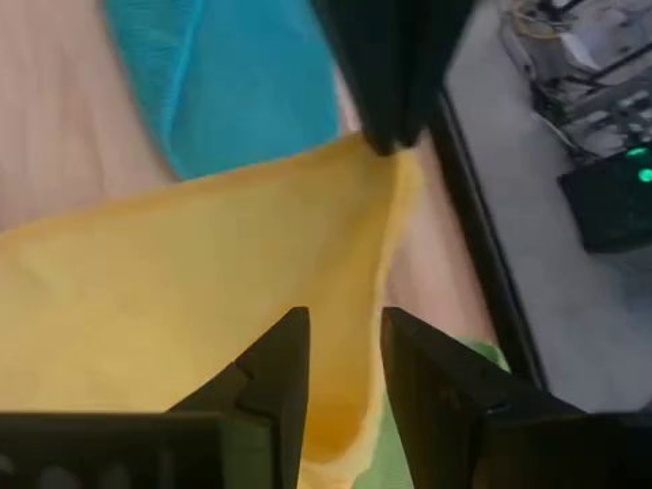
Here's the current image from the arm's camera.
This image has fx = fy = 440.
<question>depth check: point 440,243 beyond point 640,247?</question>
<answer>No</answer>
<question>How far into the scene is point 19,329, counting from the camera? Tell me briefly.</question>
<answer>The depth is 17 centimetres.</answer>
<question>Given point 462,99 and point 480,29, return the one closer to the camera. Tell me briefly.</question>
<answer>Point 462,99 is closer to the camera.</answer>
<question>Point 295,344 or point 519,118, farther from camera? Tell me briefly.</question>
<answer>Point 519,118 lies farther out.</answer>
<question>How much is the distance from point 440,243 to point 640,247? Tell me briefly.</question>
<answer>approx 256 centimetres</answer>
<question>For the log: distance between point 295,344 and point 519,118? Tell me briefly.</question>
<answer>Best guess: 269 centimetres.</answer>
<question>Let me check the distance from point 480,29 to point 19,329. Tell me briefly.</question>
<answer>Close to 286 centimetres.</answer>
